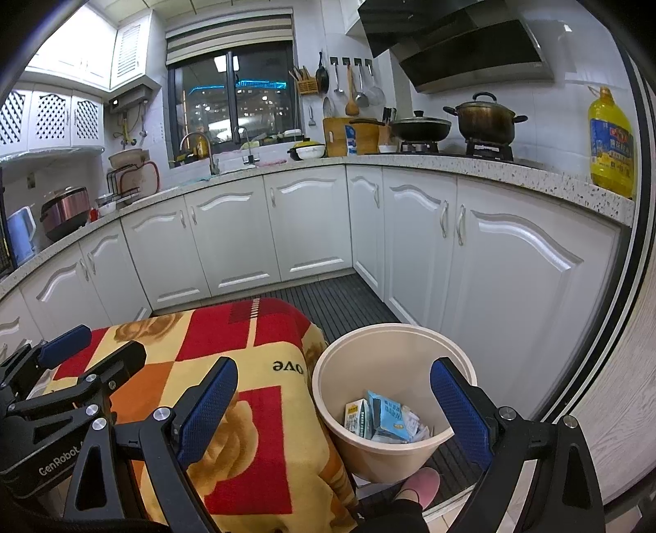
Camera distance of the spot at pixel x=494, y=340 (feet)? Number only.
1.8

Which is nearest the camera out of the spot at pixel x=293, y=187 and the spot at pixel x=300, y=502?
spot at pixel x=300, y=502

In this image, is the spot at pixel x=119, y=233 over 1.4 ft away from the camera? Answer yes or no.
yes

Which one is deeper in the image, the spot at pixel x=298, y=106 or the spot at pixel x=184, y=237?
spot at pixel x=298, y=106

